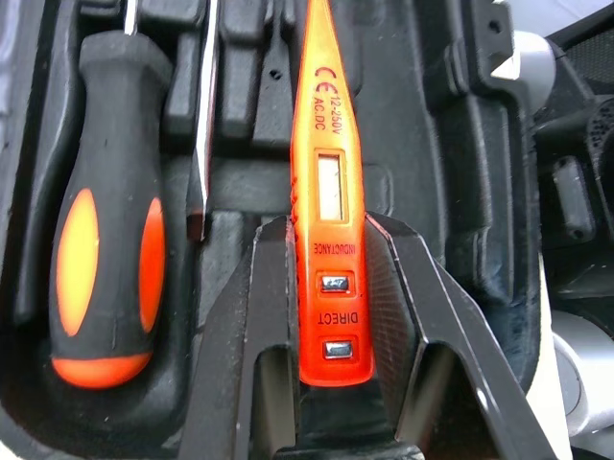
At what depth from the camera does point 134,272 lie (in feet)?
0.285

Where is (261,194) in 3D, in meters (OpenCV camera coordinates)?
(-0.014, -0.012, 0.118)

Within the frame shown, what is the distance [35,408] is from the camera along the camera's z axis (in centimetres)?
8.5

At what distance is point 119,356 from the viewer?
0.271 ft

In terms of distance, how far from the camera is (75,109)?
0.096m

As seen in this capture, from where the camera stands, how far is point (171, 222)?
0.110 m

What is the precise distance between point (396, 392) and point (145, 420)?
0.067 m

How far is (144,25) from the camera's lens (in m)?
0.109

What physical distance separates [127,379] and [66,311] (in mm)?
21

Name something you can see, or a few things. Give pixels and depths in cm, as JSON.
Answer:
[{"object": "screwdriver", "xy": [106, 278], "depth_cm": 8.3}]

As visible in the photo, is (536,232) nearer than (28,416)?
No

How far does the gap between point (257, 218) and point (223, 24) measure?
0.060 metres

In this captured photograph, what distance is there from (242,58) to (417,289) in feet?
0.295

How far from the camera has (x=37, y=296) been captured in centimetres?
9.0

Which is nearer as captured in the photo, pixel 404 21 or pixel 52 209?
pixel 52 209

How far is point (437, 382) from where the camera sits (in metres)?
0.060

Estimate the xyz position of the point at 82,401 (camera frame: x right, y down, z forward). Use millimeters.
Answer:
(-56, 42, 92)

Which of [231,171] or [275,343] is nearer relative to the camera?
[275,343]
